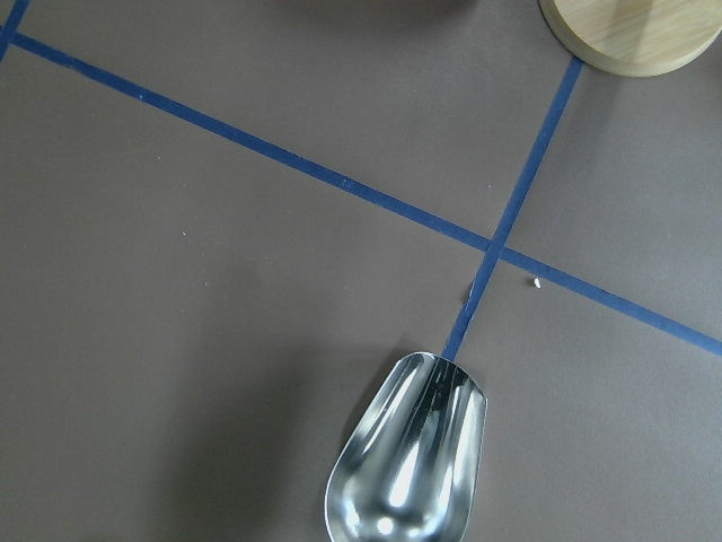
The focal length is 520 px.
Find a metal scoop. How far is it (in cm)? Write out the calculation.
Pixel: (402, 480)
Opposite edges: (349, 441), (478, 465)
Apparent size = √((478 - 349)² + (465 - 441)²) = 131 px
True size ≈ 9.5 cm
Depth = focal length × true size / apparent size = 520 × 9.5 / 131 = 37.7 cm
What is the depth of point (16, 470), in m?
0.377
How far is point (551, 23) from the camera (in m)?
0.394
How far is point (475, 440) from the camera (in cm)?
37.4
